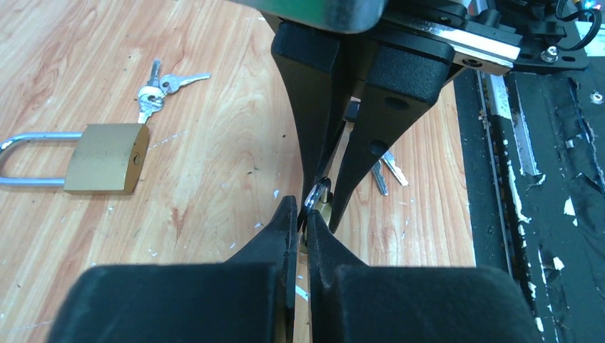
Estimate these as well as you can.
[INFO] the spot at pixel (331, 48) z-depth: 9.4 cm
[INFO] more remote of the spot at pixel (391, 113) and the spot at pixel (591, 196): the spot at pixel (591, 196)
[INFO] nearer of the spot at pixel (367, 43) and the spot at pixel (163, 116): the spot at pixel (367, 43)
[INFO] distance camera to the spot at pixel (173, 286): 3.3 cm
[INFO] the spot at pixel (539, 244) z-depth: 20.3 cm
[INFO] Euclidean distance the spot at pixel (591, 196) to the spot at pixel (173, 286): 28.3 cm
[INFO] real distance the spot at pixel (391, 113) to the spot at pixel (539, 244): 17.5 cm
